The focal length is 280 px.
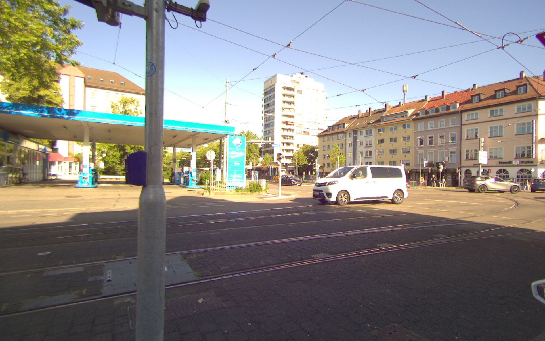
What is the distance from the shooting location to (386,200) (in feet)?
48.7

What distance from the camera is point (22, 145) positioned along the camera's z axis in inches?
1055

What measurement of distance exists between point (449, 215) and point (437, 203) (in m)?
4.32

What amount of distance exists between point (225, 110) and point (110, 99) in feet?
98.4

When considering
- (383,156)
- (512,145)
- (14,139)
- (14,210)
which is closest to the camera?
(14,210)

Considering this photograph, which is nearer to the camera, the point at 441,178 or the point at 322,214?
the point at 322,214

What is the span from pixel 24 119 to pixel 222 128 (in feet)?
45.7

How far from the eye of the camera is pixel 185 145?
37.1 metres

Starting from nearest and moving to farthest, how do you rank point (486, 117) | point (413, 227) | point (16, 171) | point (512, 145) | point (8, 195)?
point (413, 227) < point (8, 195) < point (16, 171) < point (512, 145) < point (486, 117)

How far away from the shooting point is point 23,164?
23.4 m

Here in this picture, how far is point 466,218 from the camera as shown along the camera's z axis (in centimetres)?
892

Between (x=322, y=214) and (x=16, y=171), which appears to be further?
(x=16, y=171)

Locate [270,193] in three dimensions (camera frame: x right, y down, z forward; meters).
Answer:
(-0.27, 1.38, 19.06)

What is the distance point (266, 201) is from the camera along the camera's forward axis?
1378 cm

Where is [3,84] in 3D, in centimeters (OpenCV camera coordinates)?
(-4026, -1254, 4145)

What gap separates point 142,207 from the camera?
11.4 m

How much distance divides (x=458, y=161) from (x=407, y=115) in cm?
1484

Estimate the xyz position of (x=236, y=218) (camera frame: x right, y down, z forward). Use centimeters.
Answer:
(-110, 128, 810)

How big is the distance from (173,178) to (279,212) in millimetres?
24691

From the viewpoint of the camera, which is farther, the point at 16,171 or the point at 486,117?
the point at 486,117

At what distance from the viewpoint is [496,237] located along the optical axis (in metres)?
6.33

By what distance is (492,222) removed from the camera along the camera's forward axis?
328 inches

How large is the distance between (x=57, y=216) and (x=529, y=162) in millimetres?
60923
